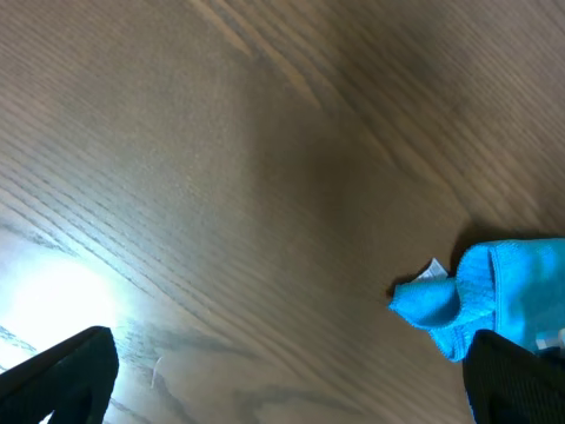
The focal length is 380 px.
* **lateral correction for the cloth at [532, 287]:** right
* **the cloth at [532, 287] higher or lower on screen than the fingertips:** higher
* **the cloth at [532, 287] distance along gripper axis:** 0.198 m
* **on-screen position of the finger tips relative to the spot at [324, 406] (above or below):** above
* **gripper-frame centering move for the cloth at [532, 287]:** 0.214 m right and 0.133 m down
